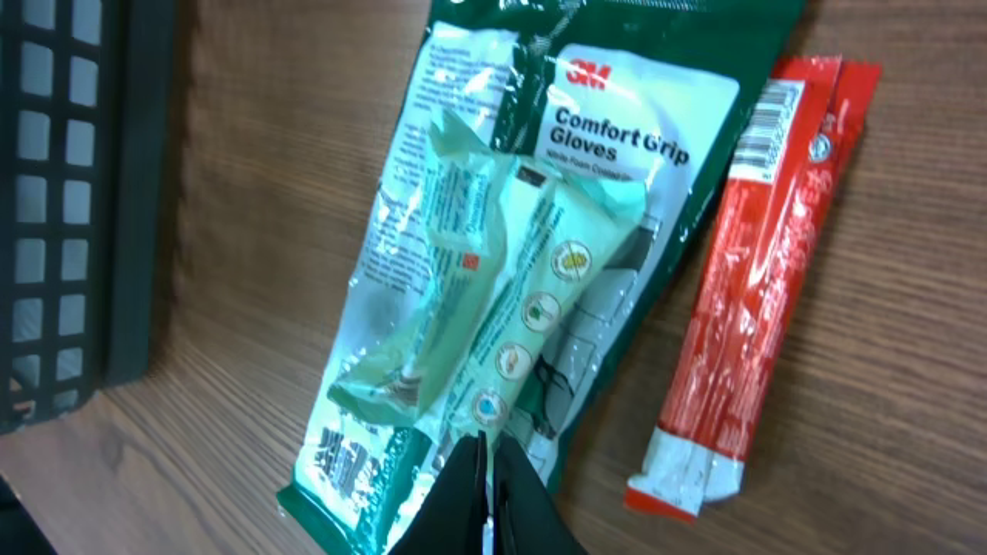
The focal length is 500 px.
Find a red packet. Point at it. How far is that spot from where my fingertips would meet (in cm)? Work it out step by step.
Where the fingertips would meet: pixel (487, 459), depth ≈ 9.5 cm
Red packet: pixel (796, 144), depth ≈ 14.5 cm
Forward = object depth - fingertip depth = 14.5 - 9.5 = 5.0 cm
Right of the fingertips ≈ 9.0 cm
Down from the fingertips ≈ -7.4 cm
Distance = √(forward² + right² + down²) = √(5.0² + 9.0² + (-7.4)²) = 12.7 cm
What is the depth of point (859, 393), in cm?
14.8
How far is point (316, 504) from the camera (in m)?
0.258
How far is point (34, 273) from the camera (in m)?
0.296
